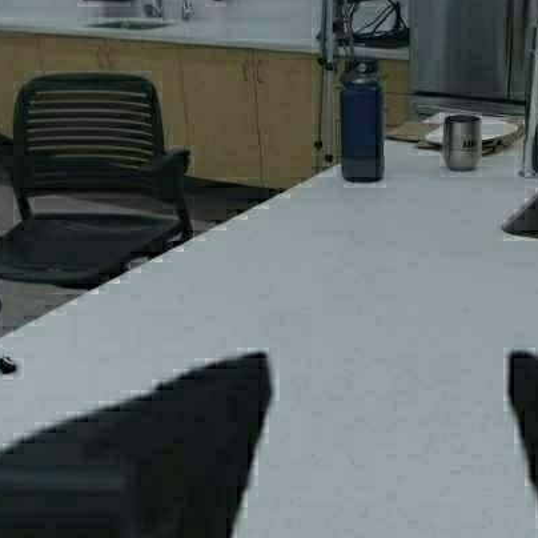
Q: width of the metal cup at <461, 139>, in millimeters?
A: 76 mm
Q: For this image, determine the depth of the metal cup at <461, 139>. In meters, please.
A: 1.743 m
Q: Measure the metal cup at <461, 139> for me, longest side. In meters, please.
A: 0.110 m
